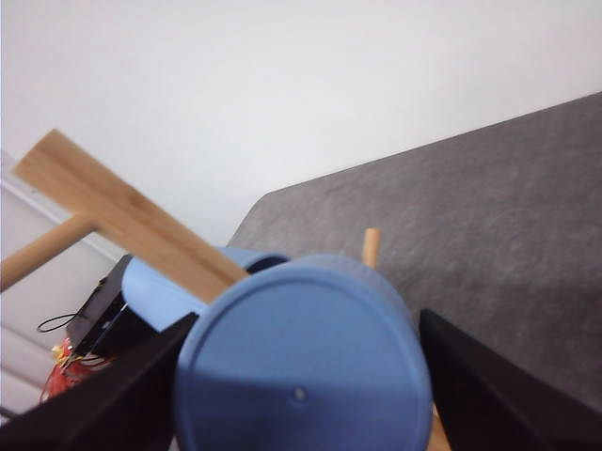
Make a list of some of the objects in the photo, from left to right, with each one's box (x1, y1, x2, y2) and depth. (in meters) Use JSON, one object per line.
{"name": "wooden stick", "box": [0, 214, 96, 291], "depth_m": 0.162}
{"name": "wooden stick", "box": [14, 131, 247, 302], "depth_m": 0.168}
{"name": "wooden stick", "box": [362, 227, 381, 269], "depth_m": 0.281}

